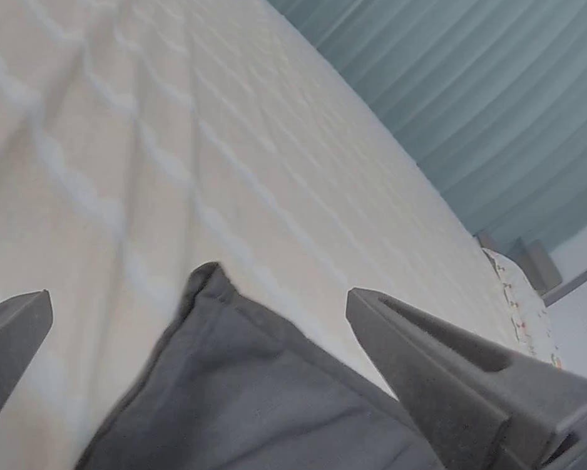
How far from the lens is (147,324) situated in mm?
156

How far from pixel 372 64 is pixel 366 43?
0.320 ft

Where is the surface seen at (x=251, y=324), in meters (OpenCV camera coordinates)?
(-0.025, 0.057, 0.211)

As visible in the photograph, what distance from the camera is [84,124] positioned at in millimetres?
167

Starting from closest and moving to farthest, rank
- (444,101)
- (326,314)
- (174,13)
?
(326,314), (174,13), (444,101)

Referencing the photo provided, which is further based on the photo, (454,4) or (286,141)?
(454,4)

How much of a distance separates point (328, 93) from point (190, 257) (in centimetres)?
67.1

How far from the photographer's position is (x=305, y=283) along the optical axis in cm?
28.5

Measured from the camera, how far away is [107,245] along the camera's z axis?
15.3 cm

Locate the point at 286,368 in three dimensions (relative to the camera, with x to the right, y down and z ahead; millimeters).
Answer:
(-1, 87, 219)

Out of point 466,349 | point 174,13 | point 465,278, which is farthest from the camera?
point 465,278

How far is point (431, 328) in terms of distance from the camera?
8.4cm

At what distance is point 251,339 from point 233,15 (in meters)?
0.611

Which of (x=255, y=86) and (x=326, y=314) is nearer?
(x=326, y=314)

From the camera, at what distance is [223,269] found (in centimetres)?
21.4

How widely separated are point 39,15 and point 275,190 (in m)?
0.269

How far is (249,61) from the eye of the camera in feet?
1.508

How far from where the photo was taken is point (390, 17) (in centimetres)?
123.6

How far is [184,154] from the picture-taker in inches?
9.14

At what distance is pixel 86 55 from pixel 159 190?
127 millimetres

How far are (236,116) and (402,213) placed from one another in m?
0.424

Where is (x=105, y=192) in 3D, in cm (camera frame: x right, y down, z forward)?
(-10.5, -2.0, 16.2)

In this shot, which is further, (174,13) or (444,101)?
(444,101)
